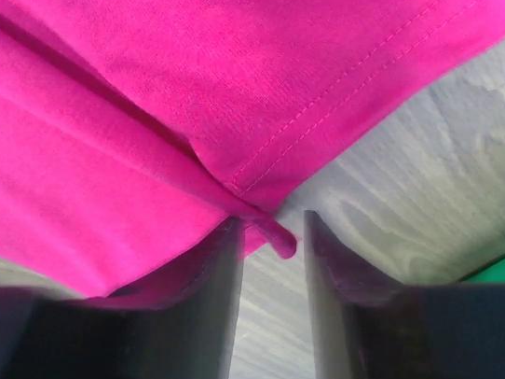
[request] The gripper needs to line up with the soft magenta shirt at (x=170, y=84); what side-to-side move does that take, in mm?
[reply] left: 33
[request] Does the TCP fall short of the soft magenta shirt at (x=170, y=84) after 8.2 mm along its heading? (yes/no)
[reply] yes
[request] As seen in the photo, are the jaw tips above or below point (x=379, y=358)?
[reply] above
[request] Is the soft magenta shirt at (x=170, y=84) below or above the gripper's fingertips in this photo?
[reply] above
